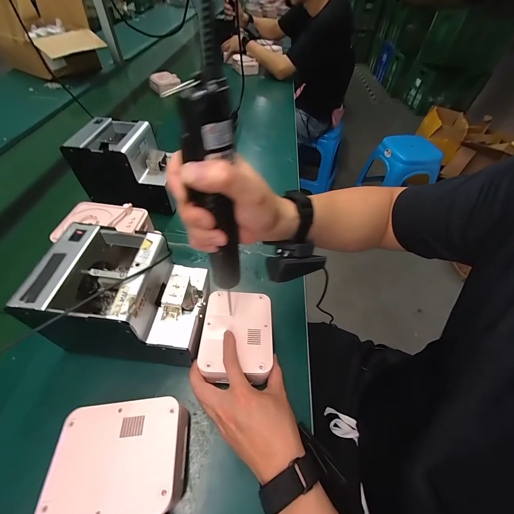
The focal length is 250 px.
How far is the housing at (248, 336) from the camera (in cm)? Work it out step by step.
Opposite edges: (223, 290), (223, 384)
Physical size ≈ 13.7 cm
Size in the image = 384 - 290 = 94 px
Depth = focal length × physical size / size in the image = 250 × 13.7 / 94 = 36.4 cm
